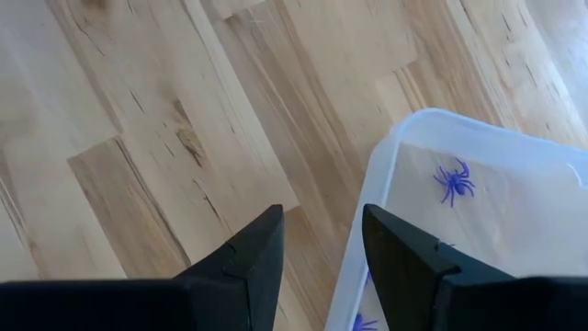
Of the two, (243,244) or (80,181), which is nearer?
(243,244)

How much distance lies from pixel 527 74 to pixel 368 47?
0.126 meters

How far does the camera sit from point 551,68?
0.750ft

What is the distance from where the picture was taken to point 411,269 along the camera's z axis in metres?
0.070

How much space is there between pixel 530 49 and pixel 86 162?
34.0 cm

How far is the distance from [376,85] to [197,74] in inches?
5.11

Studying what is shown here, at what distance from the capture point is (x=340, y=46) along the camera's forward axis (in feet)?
0.718

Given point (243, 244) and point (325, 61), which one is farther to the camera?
point (325, 61)

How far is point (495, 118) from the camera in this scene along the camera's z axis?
226mm

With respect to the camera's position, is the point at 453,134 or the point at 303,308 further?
the point at 303,308

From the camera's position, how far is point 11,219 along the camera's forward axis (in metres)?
0.204

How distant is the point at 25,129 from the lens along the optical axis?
8.06 inches

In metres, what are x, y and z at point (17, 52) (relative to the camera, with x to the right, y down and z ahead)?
(-0.196, -0.078, 0.205)

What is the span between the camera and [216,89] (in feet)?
0.699

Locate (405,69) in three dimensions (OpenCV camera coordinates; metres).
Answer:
(0.079, -0.071, 0.222)

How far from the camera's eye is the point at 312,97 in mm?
217

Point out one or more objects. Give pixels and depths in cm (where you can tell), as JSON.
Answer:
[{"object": "clear tray", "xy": [381, 175]}, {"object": "purple spider", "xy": [456, 180], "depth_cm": 22.1}]

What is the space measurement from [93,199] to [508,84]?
318mm
